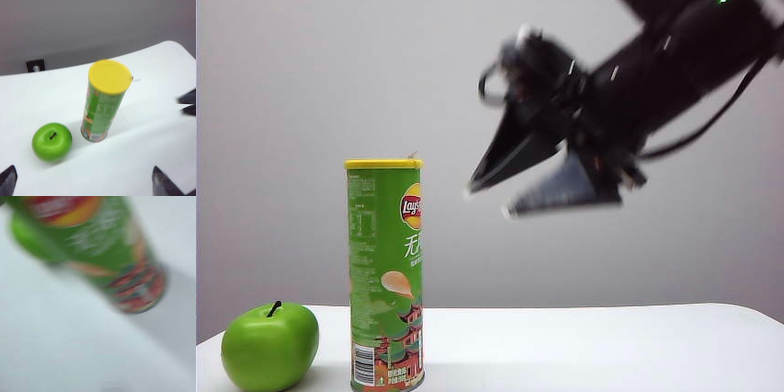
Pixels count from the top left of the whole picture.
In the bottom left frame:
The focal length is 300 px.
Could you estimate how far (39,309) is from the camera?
1.117 feet

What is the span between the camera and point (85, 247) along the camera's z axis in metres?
0.187

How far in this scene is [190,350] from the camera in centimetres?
26.7

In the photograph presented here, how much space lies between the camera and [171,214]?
322 millimetres

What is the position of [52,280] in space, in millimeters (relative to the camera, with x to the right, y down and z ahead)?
(-52, -16, 349)

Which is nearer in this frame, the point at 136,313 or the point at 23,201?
the point at 23,201

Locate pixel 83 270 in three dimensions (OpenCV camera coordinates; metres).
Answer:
(-0.010, -0.017, 0.219)

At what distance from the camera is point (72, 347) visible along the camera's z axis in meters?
0.308

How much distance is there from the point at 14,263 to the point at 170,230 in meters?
0.193

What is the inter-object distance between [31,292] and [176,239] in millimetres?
171

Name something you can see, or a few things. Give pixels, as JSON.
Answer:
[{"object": "apple", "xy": [29, 237]}]

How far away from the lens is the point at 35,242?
11.81 inches

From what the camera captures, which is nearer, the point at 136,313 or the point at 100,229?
the point at 100,229

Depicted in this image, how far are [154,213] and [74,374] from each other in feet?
0.612

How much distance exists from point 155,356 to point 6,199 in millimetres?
190

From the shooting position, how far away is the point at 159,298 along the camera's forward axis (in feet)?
0.940

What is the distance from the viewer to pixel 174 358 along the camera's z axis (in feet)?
0.883

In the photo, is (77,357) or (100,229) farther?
(77,357)
